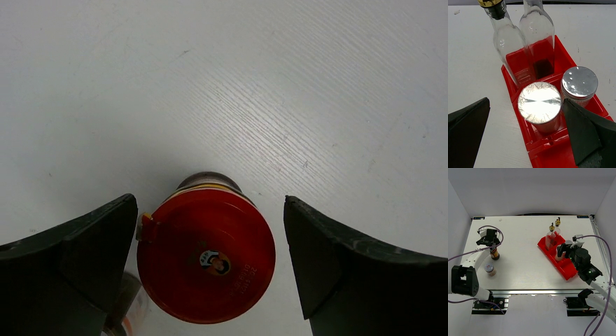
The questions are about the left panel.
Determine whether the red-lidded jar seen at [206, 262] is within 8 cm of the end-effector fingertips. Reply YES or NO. YES
